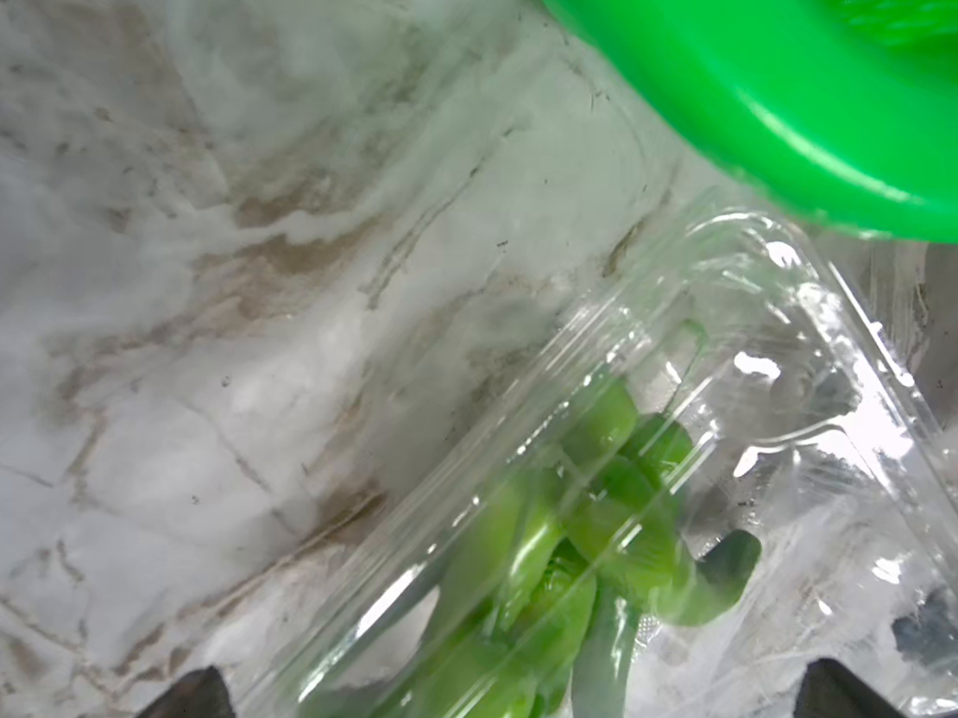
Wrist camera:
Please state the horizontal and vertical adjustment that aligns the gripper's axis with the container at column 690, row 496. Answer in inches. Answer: Right by 2 inches, down by 1 inch
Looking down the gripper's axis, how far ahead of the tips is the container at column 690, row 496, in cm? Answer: Roughly 8 centimetres
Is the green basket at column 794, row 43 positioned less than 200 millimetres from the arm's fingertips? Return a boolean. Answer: True
